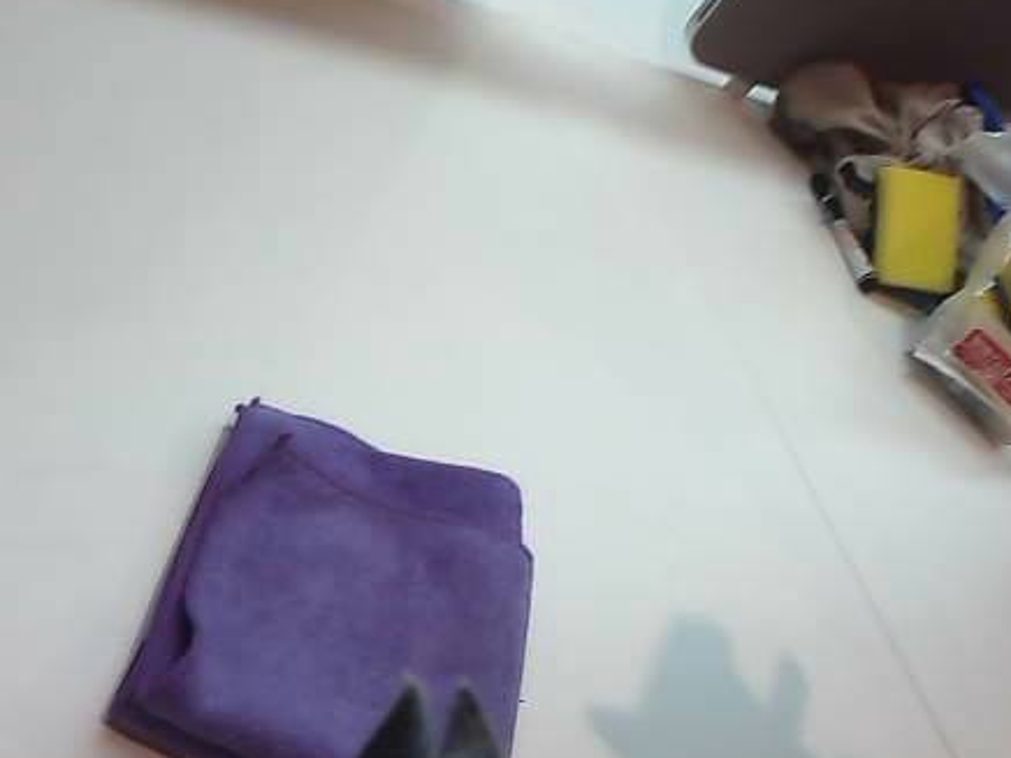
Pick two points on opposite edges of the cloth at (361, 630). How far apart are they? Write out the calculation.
Physical size ≈ 14.9 cm
Opposite edges: (166, 570), (521, 679)
Size in pixels = √((521 − 166)² + (679 − 570)²) = 371 px
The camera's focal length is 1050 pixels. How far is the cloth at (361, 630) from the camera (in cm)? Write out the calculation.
Depth = focal length × physical size / size in pixels = 1050 × 14.9 / 371 = 42.2 cm
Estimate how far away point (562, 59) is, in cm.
86.9
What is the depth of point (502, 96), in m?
0.776
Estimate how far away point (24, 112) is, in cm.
51.2
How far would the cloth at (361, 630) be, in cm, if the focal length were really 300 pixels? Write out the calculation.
Depth = focal length × physical size / size in pixels = 300 × 14.9 / 371 = 12.0 cm
